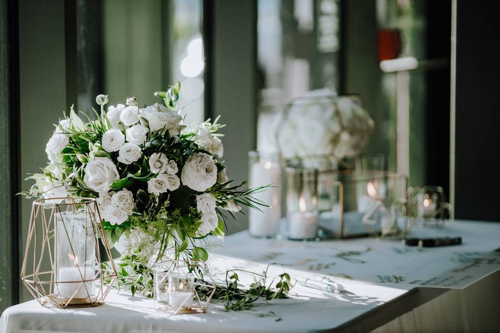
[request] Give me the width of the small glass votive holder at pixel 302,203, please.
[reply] 9 centimetres.
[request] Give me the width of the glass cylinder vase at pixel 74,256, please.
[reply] 7 centimetres.
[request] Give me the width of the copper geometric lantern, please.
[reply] 21 centimetres.
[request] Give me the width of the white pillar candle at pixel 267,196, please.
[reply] 8 centimetres.
